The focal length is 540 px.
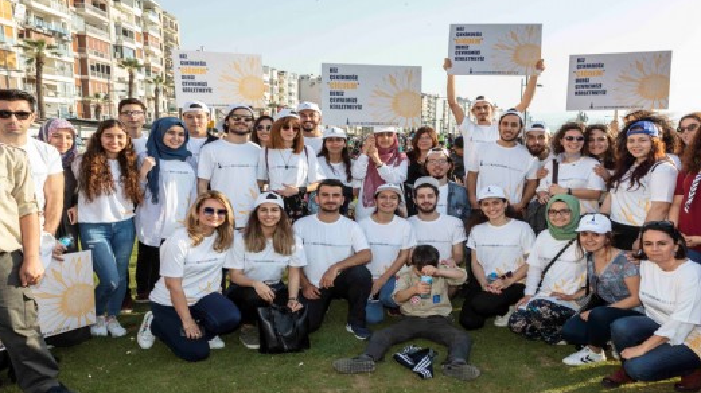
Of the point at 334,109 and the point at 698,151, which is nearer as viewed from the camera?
the point at 698,151

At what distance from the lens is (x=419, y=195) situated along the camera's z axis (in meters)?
6.37

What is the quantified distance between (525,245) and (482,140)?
1.85 m

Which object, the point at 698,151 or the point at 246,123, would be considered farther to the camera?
the point at 246,123

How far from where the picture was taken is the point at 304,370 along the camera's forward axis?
493 cm

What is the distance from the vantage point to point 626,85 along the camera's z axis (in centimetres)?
870

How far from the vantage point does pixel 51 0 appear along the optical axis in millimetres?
63153

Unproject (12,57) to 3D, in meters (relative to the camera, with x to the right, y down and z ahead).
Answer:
(-32.89, -13.54, 55.43)

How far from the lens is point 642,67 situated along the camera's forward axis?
28.1ft

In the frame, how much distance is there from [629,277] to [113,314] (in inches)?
208

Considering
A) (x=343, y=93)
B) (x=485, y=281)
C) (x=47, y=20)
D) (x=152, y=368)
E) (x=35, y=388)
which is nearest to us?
(x=35, y=388)

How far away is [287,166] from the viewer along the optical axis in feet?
21.6

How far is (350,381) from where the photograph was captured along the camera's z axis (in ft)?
15.4

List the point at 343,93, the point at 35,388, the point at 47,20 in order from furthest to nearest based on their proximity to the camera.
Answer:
the point at 47,20 → the point at 343,93 → the point at 35,388

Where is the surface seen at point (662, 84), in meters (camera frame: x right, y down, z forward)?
(5.01, -1.80, 8.47)

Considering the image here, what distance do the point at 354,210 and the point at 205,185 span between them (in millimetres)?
2107

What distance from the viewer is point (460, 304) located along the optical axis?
6844 mm

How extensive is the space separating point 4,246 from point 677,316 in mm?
5061

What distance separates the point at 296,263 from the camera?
5.75 metres

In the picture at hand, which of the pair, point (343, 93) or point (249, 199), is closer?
point (249, 199)

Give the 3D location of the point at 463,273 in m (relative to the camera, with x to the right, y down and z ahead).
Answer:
(1.23, 0.84, 5.79)

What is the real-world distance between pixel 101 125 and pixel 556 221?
187 inches

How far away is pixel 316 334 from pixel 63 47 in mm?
69813
